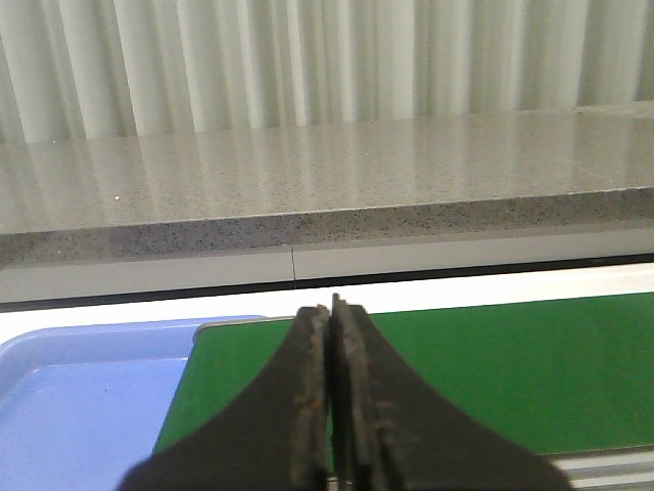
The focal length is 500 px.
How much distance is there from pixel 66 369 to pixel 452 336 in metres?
0.352

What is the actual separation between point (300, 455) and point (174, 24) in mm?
1101

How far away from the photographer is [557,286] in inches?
21.43

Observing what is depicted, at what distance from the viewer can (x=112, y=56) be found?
105.4cm

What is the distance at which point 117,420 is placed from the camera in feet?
1.317

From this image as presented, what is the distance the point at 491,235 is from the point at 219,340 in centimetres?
34.5

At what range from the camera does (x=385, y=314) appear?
1.284 feet

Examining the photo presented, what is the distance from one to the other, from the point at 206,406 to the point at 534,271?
44.3 cm

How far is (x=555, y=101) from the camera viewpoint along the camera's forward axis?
104.5 centimetres

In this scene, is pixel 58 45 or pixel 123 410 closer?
pixel 123 410

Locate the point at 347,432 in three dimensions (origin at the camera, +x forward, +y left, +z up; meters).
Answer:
(0.088, -0.003, -0.036)

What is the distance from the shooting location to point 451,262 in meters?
0.596

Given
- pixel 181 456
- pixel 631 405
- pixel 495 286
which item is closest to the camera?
pixel 181 456

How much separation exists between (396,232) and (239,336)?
0.254 meters

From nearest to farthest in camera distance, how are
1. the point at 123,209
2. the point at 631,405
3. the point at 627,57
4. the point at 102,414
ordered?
the point at 631,405 < the point at 102,414 < the point at 123,209 < the point at 627,57

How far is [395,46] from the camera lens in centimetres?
100.6

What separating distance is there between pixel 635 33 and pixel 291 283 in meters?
0.878

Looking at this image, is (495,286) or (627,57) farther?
(627,57)

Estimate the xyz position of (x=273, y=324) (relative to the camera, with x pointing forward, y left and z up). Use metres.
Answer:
(0.389, 0.042, -0.079)

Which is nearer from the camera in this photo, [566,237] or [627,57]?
[566,237]

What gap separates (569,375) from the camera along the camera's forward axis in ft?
1.023

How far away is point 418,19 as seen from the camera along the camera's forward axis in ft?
3.253

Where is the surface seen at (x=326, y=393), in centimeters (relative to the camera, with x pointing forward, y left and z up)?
(9.9, 0.0, -3.4)
